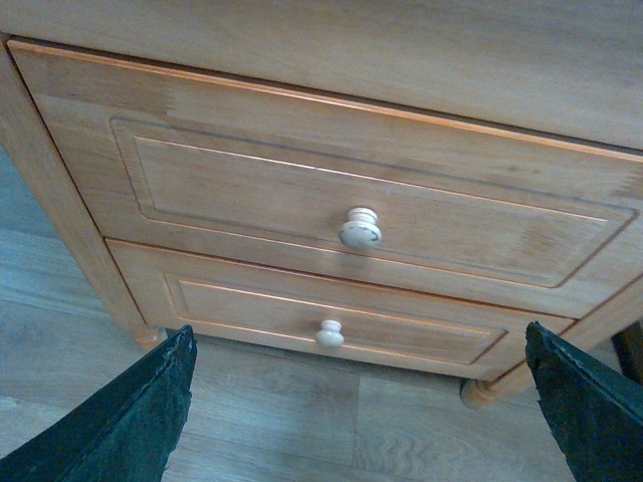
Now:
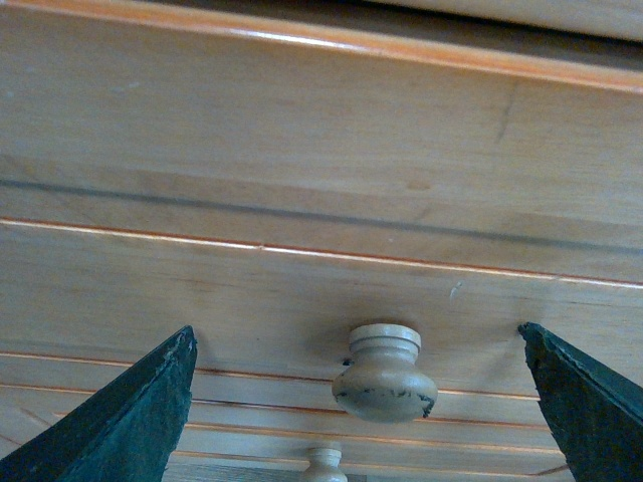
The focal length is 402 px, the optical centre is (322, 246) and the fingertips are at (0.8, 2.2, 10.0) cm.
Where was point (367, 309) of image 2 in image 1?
[354, 200]
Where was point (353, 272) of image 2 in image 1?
[348, 180]
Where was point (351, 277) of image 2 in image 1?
[348, 183]
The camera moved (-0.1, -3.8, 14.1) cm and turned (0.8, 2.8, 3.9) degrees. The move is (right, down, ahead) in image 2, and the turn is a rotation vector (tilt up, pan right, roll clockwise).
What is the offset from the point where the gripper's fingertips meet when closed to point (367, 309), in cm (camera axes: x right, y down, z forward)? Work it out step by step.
In image 1: (354, 200)
Lens distortion: small
Corrected for the turn = (354, 200) rotated by (-0.8, -2.8, -3.9) degrees = (331, 204)
Parallax in y = 204 - 309 = -105 px
Pixels from centre = 204 - 246 = -42 px
Depth = (focal length * move down - pixels from centre * move ahead) / parallax = (402 * (-3.8) - (-42) * 14.1) / (-105) = (-1527.6 - (-592.2)) / (-105) = -935.4 / (-105) = 8.9 cm
Right of the camera = (x - centre x) * depth / focal length = (367 - 322) * 8.9 / 402 = 1.0 cm
Down from the camera = (y - centre y) * depth / focal length = (309 - 246) * 8.9 / 402 = 1.4 cm
From the fingertips = (right, down, depth) - fingertips = (1.0, 1.4, 8.9) - (0.8, 2.2, 10.0) = (0.2, -0.8, -1.1) cm
Between the fingers? maybe
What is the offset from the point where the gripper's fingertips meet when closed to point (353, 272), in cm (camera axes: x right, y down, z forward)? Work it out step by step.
In image 1: (348, 180)
Lens distortion: small
Corrected for the turn = (348, 180) rotated by (-0.8, -2.8, -3.9) degrees = (324, 185)
Parallax in y = 185 - 272 = -87 px
Pixels from centre = 185 - 246 = -61 px
Depth = (focal length * move down - pixels from centre * move ahead) / parallax = (402 * (-3.8) - (-61) * 14.1) / (-87) = (-1527.6 - (-860.1)) / (-87) = -667.5 / (-87) = 7.7 cm
Right of the camera = (x - centre x) * depth / focal length = (353 - 322) * 7.7 / 402 = 0.6 cm
Down from the camera = (y - centre y) * depth / focal length = (272 - 246) * 7.7 / 402 = 0.5 cm
From the fingertips = (right, down, depth) - fingertips = (0.6, 0.5, 7.7) - (0.8, 2.2, 10.0) = (-0.2, -1.7, -2.3) cm
Between the fingers? no
